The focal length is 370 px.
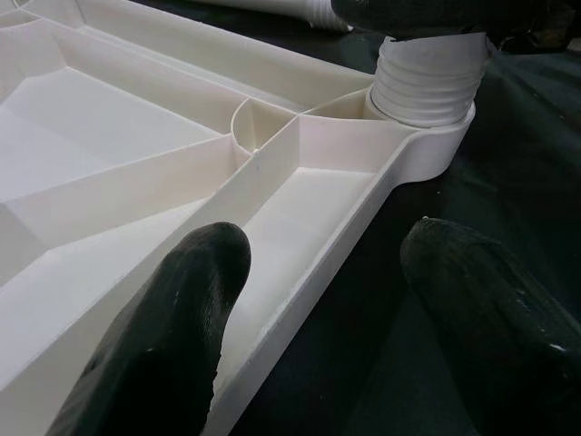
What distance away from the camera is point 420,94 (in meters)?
0.170

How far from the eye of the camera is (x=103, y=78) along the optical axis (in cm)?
25.7

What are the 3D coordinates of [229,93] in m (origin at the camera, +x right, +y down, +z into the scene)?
(-0.037, -0.071, 0.209)

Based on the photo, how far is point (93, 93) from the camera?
252mm

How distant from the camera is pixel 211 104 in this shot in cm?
21.6

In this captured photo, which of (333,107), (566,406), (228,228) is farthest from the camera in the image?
(333,107)

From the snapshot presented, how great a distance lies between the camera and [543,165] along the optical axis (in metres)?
0.211

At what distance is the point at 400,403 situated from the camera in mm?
120

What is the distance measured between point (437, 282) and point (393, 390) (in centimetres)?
6.0

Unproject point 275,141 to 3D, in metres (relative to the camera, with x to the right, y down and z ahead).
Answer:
(-0.009, -0.036, 0.175)

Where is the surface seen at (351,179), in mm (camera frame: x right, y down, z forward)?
(30, -20, 194)

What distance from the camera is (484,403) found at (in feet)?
0.220

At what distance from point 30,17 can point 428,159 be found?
28.9cm

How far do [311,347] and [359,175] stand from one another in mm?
97

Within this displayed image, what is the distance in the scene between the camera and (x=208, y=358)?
0.228ft

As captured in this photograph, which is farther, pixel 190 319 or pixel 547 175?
pixel 547 175

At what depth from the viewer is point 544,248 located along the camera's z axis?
0.171 meters

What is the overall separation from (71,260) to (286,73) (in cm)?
15.9

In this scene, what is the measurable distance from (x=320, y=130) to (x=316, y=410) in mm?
129

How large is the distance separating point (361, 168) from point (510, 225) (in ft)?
0.262

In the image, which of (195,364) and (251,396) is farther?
(251,396)

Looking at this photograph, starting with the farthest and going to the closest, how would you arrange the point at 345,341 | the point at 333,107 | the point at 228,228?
the point at 333,107
the point at 345,341
the point at 228,228

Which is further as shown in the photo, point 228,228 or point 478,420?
point 228,228
